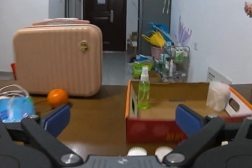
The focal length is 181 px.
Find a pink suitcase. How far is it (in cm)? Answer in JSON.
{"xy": [57, 57], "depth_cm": 53.8}
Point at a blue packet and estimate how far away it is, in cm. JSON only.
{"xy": [12, 110], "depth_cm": 35.3}
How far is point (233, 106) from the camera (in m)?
0.456
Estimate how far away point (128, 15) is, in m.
4.731
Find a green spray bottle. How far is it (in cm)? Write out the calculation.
Pixel: (143, 91)
Edge pixels: (143, 109), (145, 65)
Span in pixels = sqrt((145 - 143)**2 + (109 - 65)**2) = 44 px
Actual span ~ 13.3 cm
Depth = focal length * actual span / span in pixels = 181 * 13.3 / 44 = 54.7 cm
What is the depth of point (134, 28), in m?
4.798
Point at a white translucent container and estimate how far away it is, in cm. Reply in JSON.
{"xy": [218, 95], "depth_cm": 48.0}
